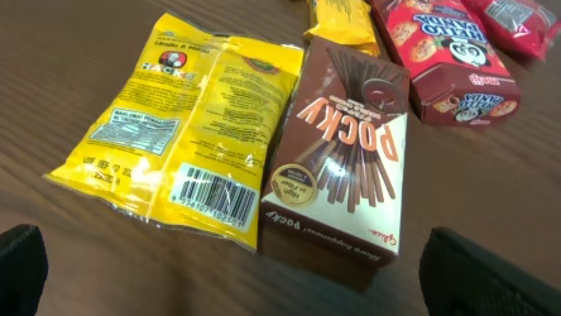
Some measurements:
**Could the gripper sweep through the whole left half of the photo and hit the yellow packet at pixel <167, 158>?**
yes

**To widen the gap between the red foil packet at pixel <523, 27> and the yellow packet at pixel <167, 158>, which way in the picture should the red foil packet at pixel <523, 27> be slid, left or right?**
right

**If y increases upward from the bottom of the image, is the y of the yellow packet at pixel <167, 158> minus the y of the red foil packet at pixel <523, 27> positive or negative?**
negative

